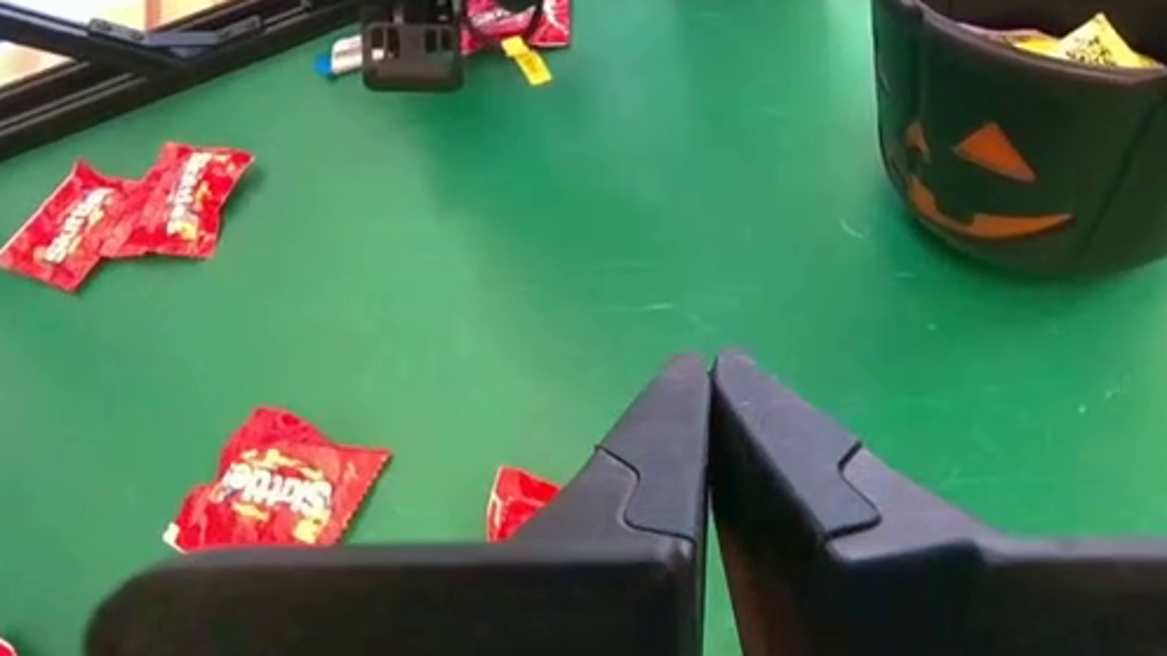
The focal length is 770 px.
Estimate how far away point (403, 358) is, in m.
0.379
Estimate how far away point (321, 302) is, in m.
0.412
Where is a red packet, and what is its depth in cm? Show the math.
Location: (52, 250)
Edges: (32, 275), (118, 178)
Span in the image = √((118 - 32)² + (275 - 178)²) = 130 px
Physical span ≈ 7.5 cm
Depth = focal length · physical span / span in the image = 770 · 7.5 / 130 = 44.4 cm
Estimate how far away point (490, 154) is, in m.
0.463
